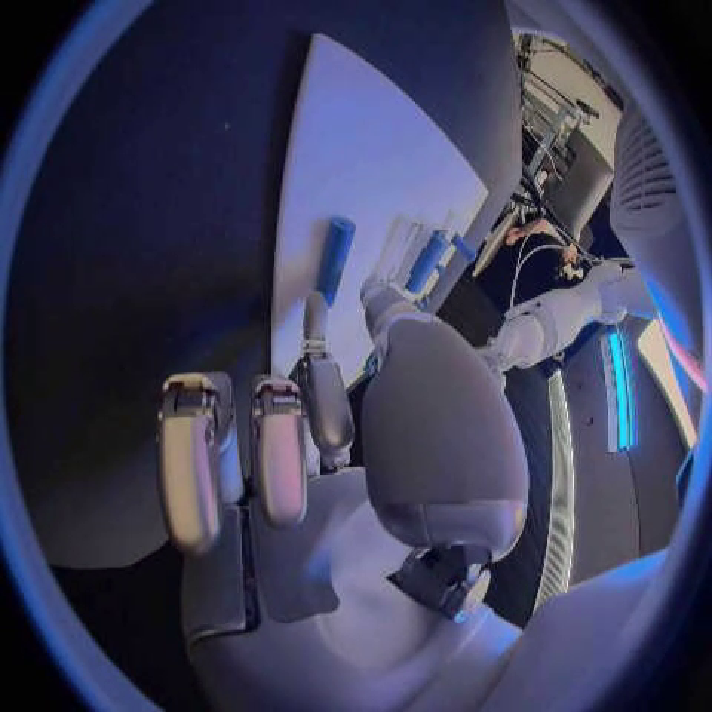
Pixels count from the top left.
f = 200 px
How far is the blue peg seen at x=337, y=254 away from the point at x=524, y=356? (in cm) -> around 42.9 centimetres
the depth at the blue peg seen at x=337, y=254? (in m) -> around 0.109 metres
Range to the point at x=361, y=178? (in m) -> around 0.100 metres
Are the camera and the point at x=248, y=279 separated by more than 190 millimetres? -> no
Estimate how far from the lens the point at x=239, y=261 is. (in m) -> around 0.088 metres
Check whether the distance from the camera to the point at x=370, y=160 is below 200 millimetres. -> yes
